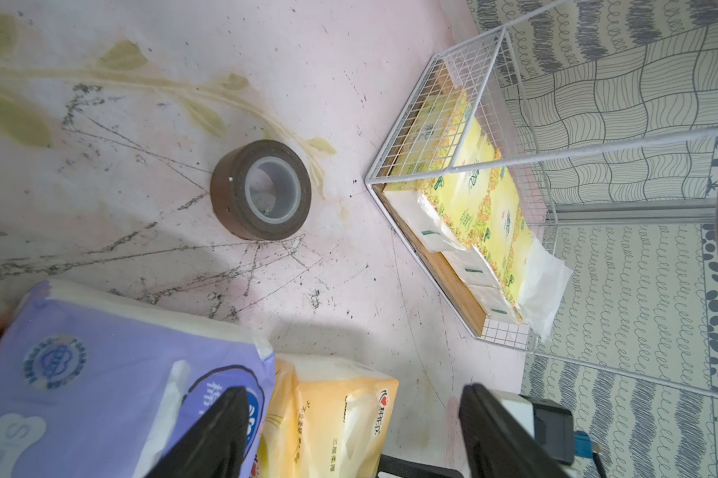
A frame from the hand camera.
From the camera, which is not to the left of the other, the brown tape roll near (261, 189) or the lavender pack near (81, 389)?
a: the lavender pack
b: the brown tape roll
b
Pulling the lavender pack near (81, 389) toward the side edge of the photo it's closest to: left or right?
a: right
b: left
b
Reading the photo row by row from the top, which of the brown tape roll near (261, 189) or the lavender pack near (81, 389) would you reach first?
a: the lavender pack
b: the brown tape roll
b
